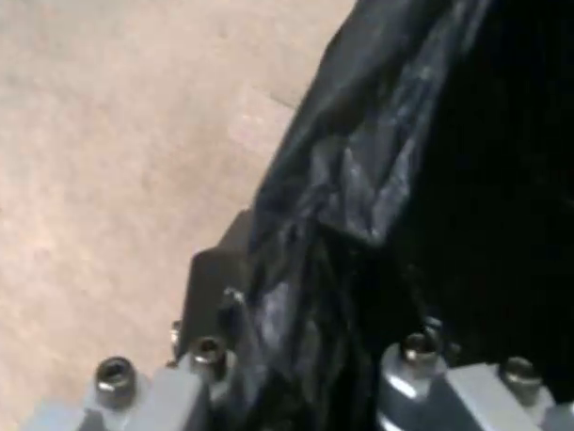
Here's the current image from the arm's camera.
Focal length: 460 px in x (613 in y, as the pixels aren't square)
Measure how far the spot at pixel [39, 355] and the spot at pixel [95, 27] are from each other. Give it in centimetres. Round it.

roughly 23 centimetres

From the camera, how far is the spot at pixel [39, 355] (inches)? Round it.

12 inches or so.

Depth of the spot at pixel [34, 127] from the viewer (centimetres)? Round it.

Its depth is about 37 centimetres.

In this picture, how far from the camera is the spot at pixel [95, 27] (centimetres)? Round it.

About 41 centimetres.

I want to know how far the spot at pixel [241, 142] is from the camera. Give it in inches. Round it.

Close to 16 inches.

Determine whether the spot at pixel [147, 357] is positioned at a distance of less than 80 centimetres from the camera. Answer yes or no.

yes

